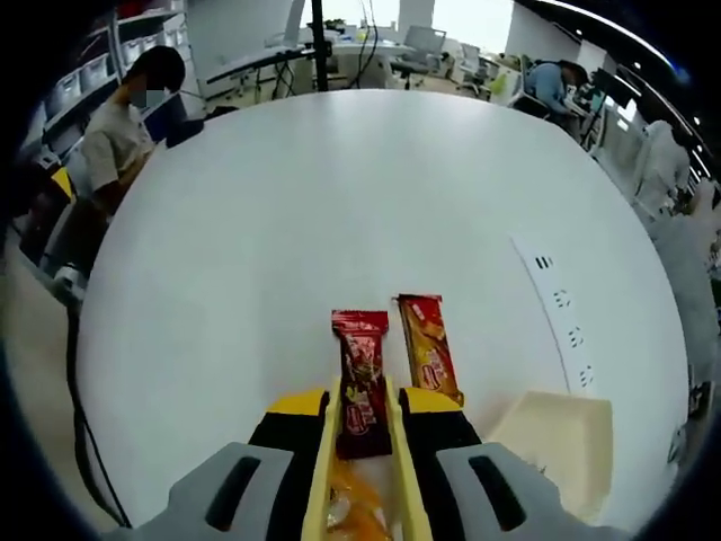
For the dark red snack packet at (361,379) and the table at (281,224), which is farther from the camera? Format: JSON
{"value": "table"}
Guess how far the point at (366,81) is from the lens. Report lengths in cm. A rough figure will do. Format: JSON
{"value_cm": 175}
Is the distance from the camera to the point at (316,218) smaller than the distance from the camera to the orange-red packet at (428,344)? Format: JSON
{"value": false}
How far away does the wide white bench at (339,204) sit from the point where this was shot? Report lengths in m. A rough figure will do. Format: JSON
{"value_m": 0.22}
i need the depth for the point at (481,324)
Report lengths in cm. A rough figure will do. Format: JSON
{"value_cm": 17}
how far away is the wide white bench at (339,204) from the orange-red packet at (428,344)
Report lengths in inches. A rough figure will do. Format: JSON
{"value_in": 6}
